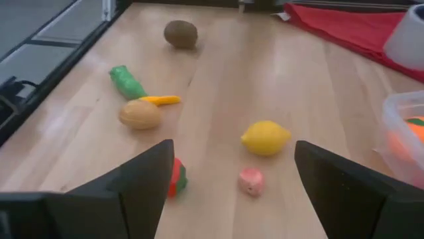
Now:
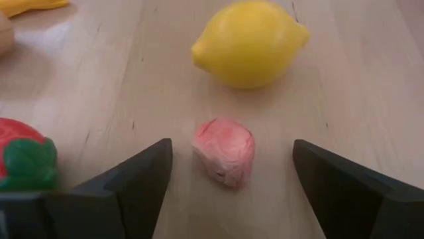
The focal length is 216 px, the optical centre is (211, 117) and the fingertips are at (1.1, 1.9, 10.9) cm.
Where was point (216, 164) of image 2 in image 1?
[249, 184]
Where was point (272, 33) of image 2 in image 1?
[274, 135]
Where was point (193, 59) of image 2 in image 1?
[241, 141]
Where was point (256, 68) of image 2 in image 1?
[267, 148]
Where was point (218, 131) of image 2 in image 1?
[250, 172]
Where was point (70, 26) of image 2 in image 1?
[180, 114]
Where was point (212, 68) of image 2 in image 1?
[250, 146]
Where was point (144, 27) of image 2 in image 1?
[215, 119]
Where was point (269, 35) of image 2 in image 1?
[273, 136]
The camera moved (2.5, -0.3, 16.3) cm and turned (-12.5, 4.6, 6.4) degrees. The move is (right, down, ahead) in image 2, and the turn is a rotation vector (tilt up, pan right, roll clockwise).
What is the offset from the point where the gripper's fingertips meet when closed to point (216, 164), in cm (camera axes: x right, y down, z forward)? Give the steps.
Match in image 1: (249, 184)
Lens distortion: small
Without the rotation = (249, 184) rotated by (12.5, -4.6, -6.4) degrees = (234, 131)
Shift in y = 131 − 164 = -33 px
Pixels from centre = 131 − 117 = 14 px
Depth = (focal length × move down − pixels from centre × move ahead) / shift = (216 × (-0.3) − 14 × 16.3) / (-33) = (-64.8 − 228.2) / (-33) = -293 / (-33) = 8.9 cm
Right of the camera = (x − centre x) × depth / focal length = (216 − 211) × 8.9 / 216 = 0.2 cm
Down from the camera = (y − centre y) × depth / focal length = (164 − 117) × 8.9 / 216 = 1.9 cm
From the fingertips = (right, down, depth) − fingertips = (0.2, 1.9, 8.9) − (1.1, 1.9, 10.9) = (-0.9, 0.0, -2.0) cm
Between the fingers? yes
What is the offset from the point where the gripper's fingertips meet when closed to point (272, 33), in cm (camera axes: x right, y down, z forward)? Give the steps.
Match in image 1: (274, 135)
Lens distortion: small
Without the rotation = (274, 135) rotated by (12.5, -4.6, -6.4) degrees = (255, 82)
Shift in y = 82 − 33 = 49 px
Pixels from centre = 82 − 117 = -35 px
Depth = (focal length × move down − pixels from centre × move ahead) / shift = (216 × (-0.3) − (-35) × 16.3) / 49 = (-64.8 − (-570.5)) / 49 = 505.7 / 49 = 10.3 cm
Right of the camera = (x − centre x) × depth / focal length = (272 − 211) × 10.3 / 216 = 2.9 cm
Down from the camera = (y − centre y) × depth / focal length = (33 − 117) × 10.3 / 216 = -4.0 cm
From the fingertips = (right, down, depth) − fingertips = (2.9, -4.0, 10.3) − (1.1, 1.9, 10.9) = (1.8, -5.9, -0.6) cm
Between the fingers? no
